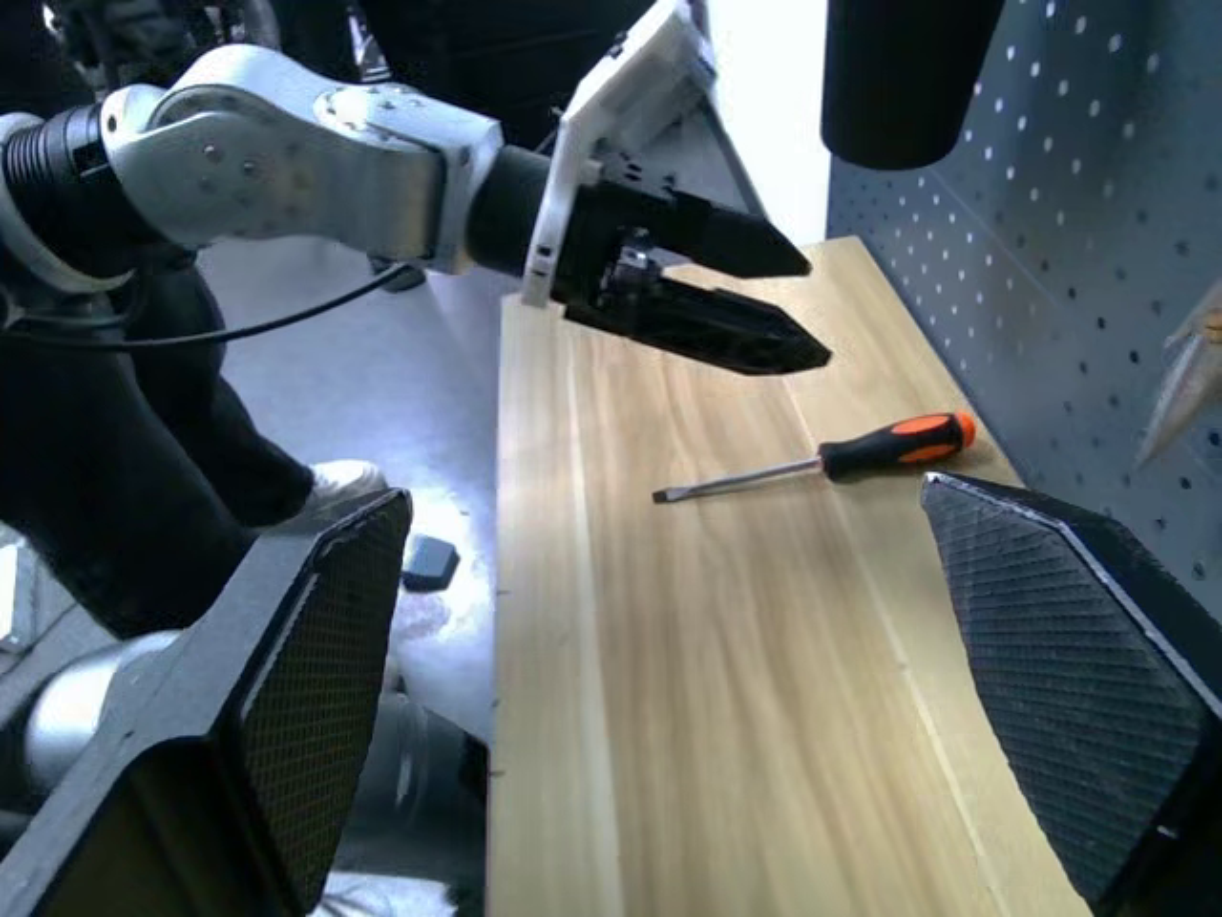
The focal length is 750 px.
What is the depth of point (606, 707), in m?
0.335
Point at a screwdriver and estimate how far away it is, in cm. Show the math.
Location: (919, 440)
Edges: (654, 493), (974, 429)
Size in pixels = √((974 - 654)² + (493 - 429)²) = 326 px
Real size ≈ 18.1 cm
Distance from the camera = focal length × real size / size in pixels = 750 × 18.1 / 326 = 41.6 cm
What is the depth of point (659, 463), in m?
0.440
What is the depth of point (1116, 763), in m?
0.066
